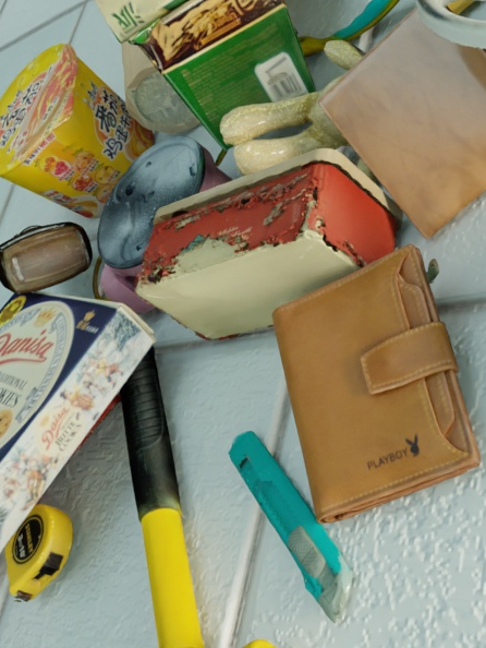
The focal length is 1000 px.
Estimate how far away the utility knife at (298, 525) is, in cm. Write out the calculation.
Opposite edges: (242, 433), (346, 609)
Real span across the view ≈ 11.9 cm
Apparent span = √((346 - 242)² + (609 - 433)²) = 204 px
Depth = focal length · real span / apparent span = 1000 · 11.9 / 204 = 58.3 cm
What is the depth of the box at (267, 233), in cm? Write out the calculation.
Opposite edges: (138, 296), (390, 203)
Real span across the view ≈ 17.4 cm
Apparent span = √((390 - 138)² + (296 - 203)²) = 269 px
Depth = focal length · real span / apparent span = 1000 · 17.4 / 269 = 64.7 cm
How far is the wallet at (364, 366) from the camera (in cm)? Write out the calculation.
Opposite edges: (348, 274), (406, 496)
Real span across the view ≈ 12.8 cm
Apparent span = √((406 - 348)² + (496 - 274)²) = 229 px
Depth = focal length · real span / apparent span = 1000 · 12.8 / 229 = 55.9 cm
